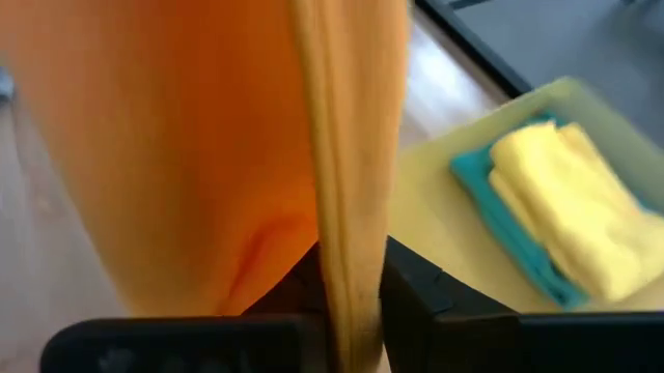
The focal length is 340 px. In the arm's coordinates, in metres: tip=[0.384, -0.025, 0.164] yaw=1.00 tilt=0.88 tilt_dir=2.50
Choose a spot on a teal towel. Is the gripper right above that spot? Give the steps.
Teal towel: at (471, 165)
Spot straight below the gripper: (323, 323)
Gap right in the image ≈ 0.140 m
Gap up in the image ≈ 0.142 m
Image right, in the arm's axes = (cos(yaw), sin(yaw)) = (cos(1.00), sin(1.00)) = (0.540, 0.841)
Image up, in the arm's axes = (-sin(yaw), cos(yaw)) = (-0.841, 0.540)
Move = gap right × image right + gap up × image up = 0.140 × (0.540, 0.841) + 0.142 × (-0.841, 0.540) = (-0.044, 0.194) m
Goal = tip + move = (0.384, -0.025) + (-0.044, 0.194) = (0.340, 0.169) m
Distance to move = √((-0.044)² + 0.194²) = 0.199 m
Lined up (within 0.02 m)? 0.199 ≥ 0.02, so no
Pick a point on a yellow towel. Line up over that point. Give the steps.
Yellow towel: at (573, 205)
Spot straight below the gripper: (323, 323)
Gap right in the image ≈ 0.202 m
Gap up in the image ≈ 0.087 m
Image right, in the arm's axes = (cos(yaw), sin(yaw)) = (cos(1.00), sin(1.00)) = (0.540, 0.841)
Image up, in the arm's axes = (-sin(yaw), cos(yaw)) = (-0.841, 0.540)
Move = gap right × image right + gap up × image up = 0.202 × (0.540, 0.841) + 0.087 × (-0.841, 0.540) = (0.036, 0.217) m
Goal = tip + move = (0.384, -0.025) + (0.036, 0.217) = (0.420, 0.192) m
Distance to move = √(0.036² + 0.217²) = 0.220 m
Lined up before moving (within 0.02 m)? 0.220 ≥ 0.02, so no
